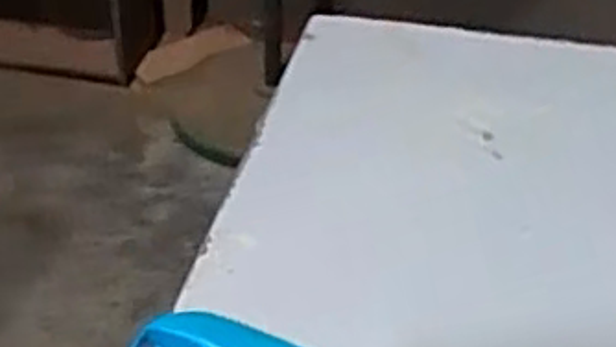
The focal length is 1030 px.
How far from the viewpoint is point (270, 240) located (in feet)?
2.06

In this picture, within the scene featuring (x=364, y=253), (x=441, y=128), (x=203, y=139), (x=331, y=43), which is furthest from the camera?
(x=203, y=139)

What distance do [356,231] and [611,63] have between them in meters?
0.29

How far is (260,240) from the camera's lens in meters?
0.62

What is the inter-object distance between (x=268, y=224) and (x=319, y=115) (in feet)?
0.39

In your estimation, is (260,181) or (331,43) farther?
(331,43)

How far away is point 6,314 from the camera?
190.6 centimetres

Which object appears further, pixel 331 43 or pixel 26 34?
pixel 26 34

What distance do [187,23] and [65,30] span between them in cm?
31.3

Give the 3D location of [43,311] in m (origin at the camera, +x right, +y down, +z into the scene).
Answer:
(-0.492, 0.255, 1.876)

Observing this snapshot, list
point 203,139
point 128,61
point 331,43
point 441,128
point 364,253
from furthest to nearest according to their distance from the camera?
point 128,61 → point 203,139 → point 331,43 → point 441,128 → point 364,253

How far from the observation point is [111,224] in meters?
2.06

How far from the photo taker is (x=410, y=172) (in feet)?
2.20

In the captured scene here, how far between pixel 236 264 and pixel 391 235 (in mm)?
95

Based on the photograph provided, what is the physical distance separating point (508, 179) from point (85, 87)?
5.870 ft

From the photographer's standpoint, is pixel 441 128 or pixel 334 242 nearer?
pixel 334 242

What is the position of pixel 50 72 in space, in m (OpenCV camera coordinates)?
(-0.604, -0.237, 2.398)

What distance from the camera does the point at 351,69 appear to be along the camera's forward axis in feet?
2.60

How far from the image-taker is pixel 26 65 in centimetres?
237.7

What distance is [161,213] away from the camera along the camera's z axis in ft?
6.72

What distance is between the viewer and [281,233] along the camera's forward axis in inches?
24.82

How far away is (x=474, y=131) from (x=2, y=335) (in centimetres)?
137.3

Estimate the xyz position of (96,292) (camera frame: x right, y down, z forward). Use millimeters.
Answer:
(-386, 217, 1857)
